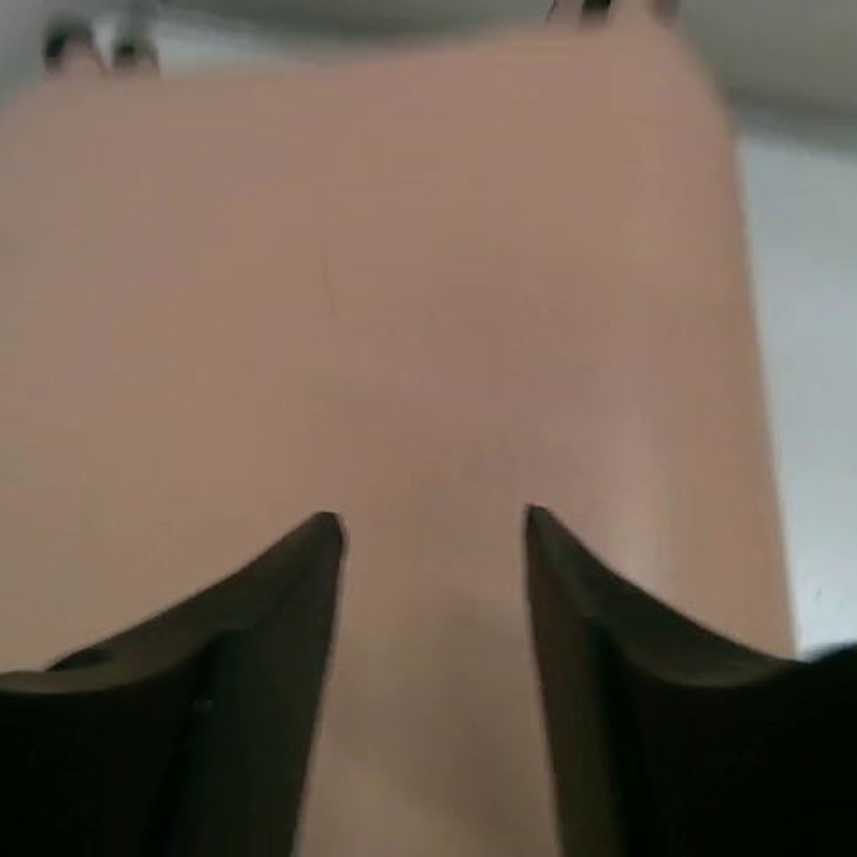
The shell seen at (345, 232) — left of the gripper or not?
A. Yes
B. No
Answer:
A.
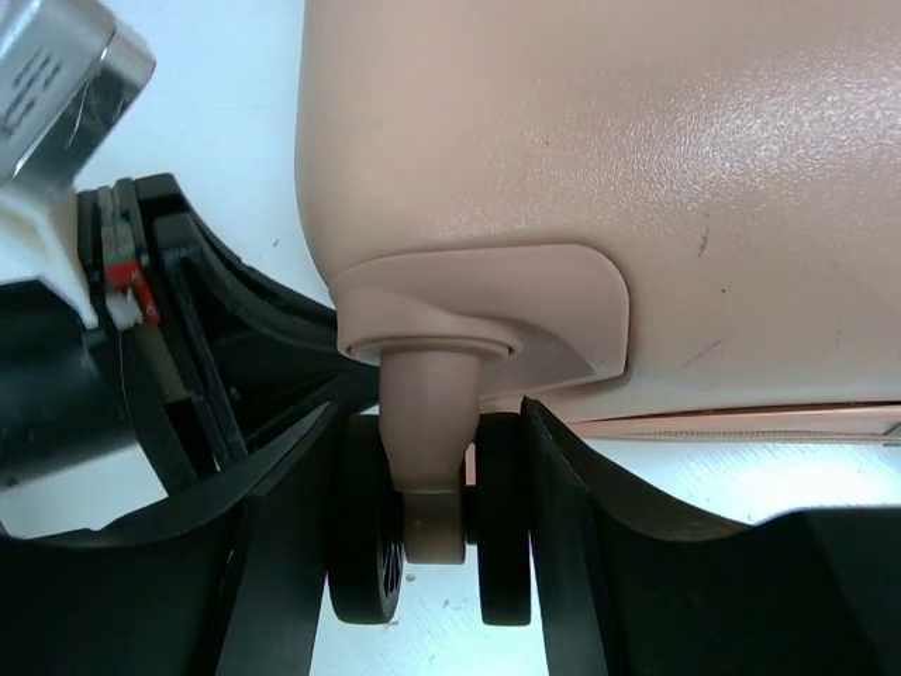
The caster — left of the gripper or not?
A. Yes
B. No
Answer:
A.
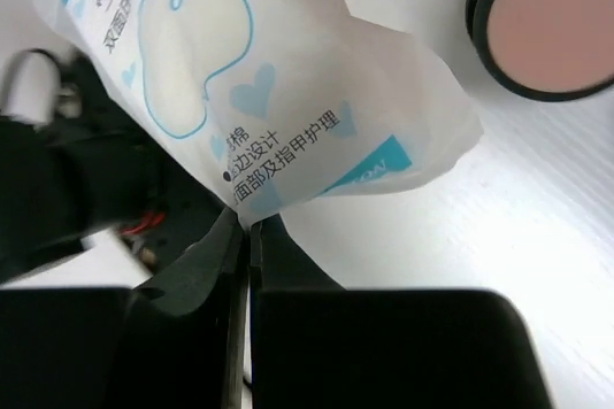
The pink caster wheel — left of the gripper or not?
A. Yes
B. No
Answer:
B.
